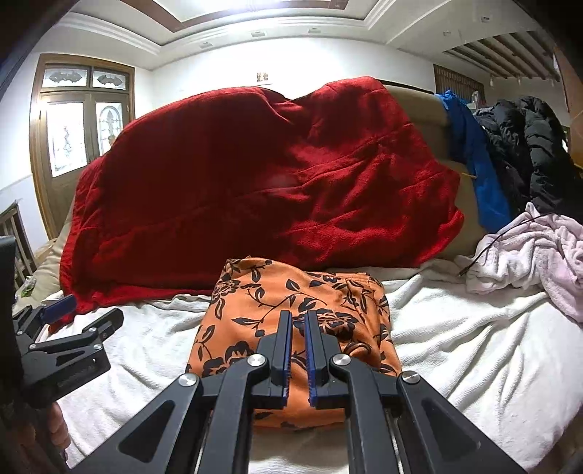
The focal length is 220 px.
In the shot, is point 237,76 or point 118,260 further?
point 237,76

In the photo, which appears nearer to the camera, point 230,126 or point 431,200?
point 431,200

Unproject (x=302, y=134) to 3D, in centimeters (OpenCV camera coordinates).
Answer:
(1.8, -32.3, 52.9)

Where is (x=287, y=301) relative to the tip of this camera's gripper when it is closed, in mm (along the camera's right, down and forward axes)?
(-12, 22, 159)

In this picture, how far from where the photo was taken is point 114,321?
148 mm

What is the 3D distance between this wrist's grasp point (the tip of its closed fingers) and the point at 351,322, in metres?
0.140

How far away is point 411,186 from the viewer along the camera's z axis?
40.0cm

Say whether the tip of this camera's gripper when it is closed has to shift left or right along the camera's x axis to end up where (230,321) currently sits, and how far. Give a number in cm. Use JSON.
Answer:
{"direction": "left", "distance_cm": 8.1}

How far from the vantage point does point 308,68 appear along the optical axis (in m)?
2.962

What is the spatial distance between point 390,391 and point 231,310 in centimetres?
24.1

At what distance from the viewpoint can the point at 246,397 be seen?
61 millimetres

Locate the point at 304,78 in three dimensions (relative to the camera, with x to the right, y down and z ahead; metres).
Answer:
(0.159, -3.163, 3.062)

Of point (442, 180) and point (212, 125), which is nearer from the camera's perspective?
point (442, 180)

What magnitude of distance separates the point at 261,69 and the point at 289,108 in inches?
152.27

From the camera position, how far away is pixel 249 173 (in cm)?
47.7

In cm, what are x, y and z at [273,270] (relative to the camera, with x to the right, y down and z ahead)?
(-3.4, 2.1, 35.2)

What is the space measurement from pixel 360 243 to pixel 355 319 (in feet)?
0.626

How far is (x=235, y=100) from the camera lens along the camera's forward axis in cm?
48.5

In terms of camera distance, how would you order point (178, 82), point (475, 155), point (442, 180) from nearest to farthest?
point (442, 180), point (475, 155), point (178, 82)

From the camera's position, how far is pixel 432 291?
1.187 feet

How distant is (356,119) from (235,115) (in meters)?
0.313

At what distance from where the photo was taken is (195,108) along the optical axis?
473 mm

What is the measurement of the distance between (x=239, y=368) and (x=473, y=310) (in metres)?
0.400

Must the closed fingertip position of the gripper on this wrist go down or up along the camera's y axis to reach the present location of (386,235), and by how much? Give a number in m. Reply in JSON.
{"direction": "up", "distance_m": 0.077}

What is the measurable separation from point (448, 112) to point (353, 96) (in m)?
0.314

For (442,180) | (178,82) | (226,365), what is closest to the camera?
(226,365)

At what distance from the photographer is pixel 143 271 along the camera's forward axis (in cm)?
41.9
